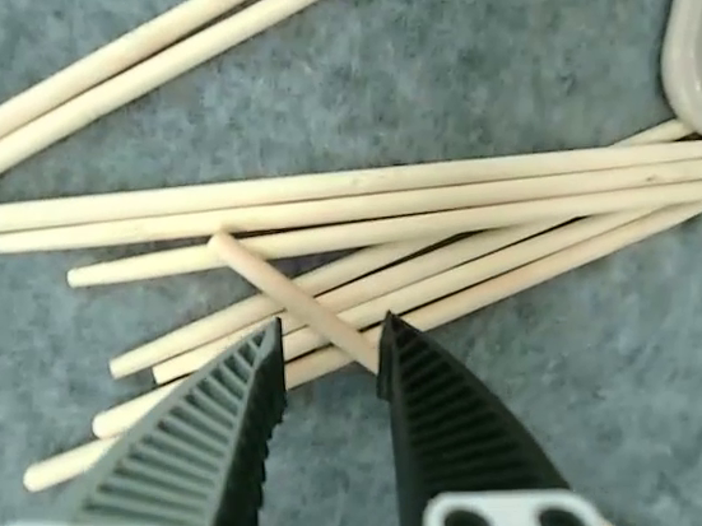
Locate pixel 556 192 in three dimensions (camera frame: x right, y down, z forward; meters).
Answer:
(0.050, -0.017, 0.142)

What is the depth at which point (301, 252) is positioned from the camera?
133mm

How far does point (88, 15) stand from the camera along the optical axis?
12.8 cm

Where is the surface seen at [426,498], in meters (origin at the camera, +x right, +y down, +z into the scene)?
(0.011, 0.034, 0.082)

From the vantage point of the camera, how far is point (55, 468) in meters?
0.126

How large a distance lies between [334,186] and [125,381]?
0.213ft

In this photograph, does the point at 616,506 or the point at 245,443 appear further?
the point at 616,506

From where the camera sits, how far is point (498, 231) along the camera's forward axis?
5.64 inches

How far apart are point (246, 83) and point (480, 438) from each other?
3.64 inches

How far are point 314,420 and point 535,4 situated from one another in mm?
116

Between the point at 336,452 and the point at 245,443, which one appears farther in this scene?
the point at 336,452

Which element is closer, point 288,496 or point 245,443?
point 245,443

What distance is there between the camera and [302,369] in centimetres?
13.4

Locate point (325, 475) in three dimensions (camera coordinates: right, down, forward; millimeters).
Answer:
(-6, 52, 139)

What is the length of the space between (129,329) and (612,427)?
0.124 m

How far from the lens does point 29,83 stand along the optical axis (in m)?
0.126

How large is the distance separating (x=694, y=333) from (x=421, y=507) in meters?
0.111

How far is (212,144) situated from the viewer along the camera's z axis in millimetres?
133

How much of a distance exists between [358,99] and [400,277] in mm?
44

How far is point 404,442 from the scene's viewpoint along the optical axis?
0.095 metres

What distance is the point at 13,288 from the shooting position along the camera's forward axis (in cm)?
12.6
